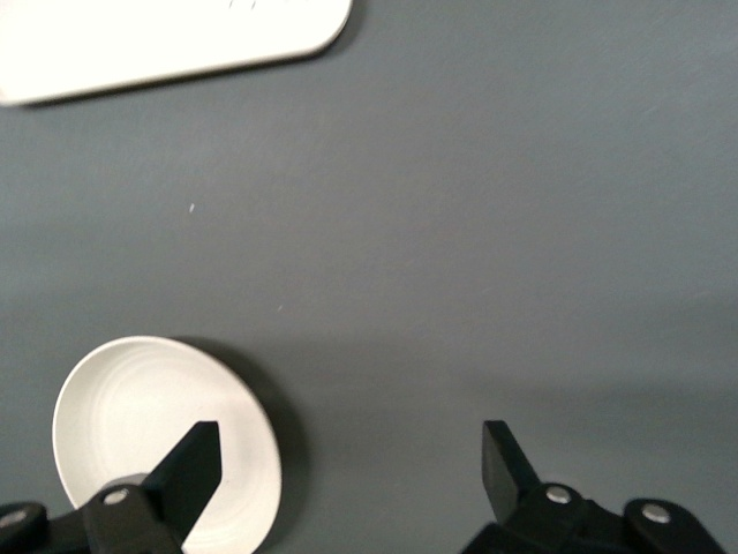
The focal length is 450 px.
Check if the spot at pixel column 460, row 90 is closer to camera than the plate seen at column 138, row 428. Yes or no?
Yes.
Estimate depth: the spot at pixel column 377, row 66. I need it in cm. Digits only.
29.4
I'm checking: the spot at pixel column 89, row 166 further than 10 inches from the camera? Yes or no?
Yes.
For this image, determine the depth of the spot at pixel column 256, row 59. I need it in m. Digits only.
0.304
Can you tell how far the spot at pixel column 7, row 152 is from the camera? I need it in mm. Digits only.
359
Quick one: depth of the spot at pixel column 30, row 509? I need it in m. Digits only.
0.100
